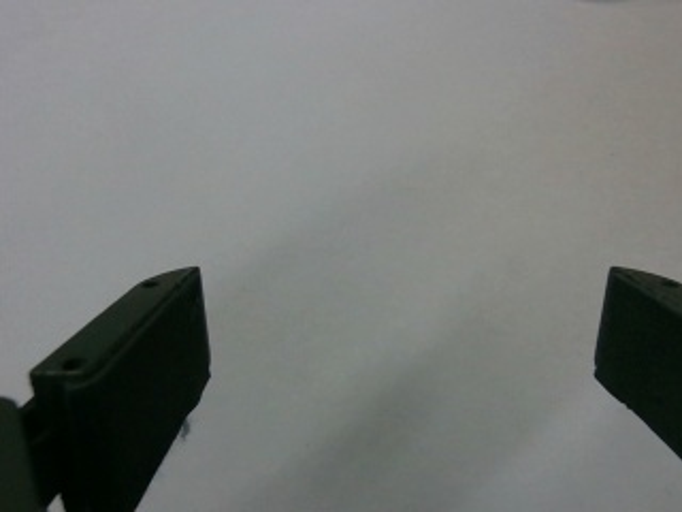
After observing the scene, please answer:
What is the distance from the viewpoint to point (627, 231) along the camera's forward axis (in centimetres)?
17.1

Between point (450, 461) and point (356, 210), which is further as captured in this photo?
point (356, 210)

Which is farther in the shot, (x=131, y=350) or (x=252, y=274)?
(x=252, y=274)

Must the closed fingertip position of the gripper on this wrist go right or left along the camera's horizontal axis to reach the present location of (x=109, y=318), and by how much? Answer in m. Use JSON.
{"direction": "left", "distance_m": 0.053}

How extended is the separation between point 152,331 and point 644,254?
170 mm

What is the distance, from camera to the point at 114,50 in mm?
275

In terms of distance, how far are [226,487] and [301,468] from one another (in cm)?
2.4

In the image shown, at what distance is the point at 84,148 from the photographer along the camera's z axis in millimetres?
236

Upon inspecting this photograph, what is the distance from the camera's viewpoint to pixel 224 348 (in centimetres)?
17.1

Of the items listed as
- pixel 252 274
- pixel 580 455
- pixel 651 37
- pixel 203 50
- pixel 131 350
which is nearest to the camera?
pixel 131 350

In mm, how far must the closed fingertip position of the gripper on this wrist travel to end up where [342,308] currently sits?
63

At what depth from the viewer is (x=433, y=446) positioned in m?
0.145

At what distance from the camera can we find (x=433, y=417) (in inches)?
5.87

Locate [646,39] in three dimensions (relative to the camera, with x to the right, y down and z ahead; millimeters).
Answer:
(153, -108, 221)

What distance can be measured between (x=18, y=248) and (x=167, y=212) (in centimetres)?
6.6

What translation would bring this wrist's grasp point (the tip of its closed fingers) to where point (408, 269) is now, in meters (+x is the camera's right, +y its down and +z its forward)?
(0.010, -0.002, 0.064)

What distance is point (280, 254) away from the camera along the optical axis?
188 millimetres

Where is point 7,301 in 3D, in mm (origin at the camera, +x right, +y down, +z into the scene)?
(-136, 19, 195)

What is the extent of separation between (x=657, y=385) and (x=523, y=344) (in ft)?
0.252

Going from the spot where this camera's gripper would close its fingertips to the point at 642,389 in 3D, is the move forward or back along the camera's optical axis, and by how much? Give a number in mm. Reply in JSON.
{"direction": "back", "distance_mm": 29}

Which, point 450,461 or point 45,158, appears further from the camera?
point 45,158

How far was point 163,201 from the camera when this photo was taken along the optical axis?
211 millimetres

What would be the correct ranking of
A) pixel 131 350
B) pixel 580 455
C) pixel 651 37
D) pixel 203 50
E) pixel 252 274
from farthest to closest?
pixel 203 50 → pixel 651 37 → pixel 252 274 → pixel 580 455 → pixel 131 350

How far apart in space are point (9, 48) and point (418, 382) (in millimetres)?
312

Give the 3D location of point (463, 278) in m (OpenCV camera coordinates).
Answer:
(0.046, 0.008, 0.172)

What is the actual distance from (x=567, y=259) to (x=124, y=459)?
0.157 m

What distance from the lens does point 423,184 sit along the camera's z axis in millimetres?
196
